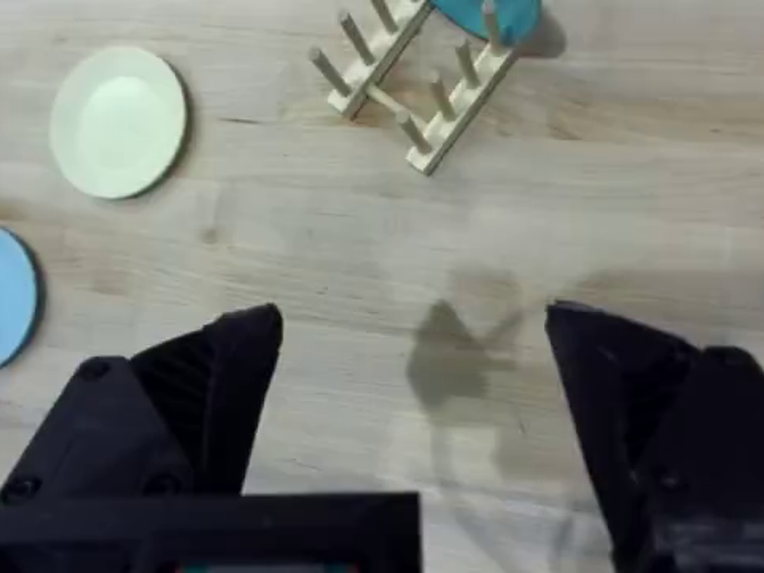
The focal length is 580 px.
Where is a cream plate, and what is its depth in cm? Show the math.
Position in the image: (120, 112)
Edges: (118, 46), (118, 198)
Size in pixels = 198 - 46 = 152 px
Actual size ≈ 11.6 cm
Distance = focal length × actual size / size in pixels = 580 × 11.6 / 152 = 44.3 cm
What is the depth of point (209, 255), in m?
0.415
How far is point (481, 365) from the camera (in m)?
0.367
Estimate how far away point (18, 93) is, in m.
0.463
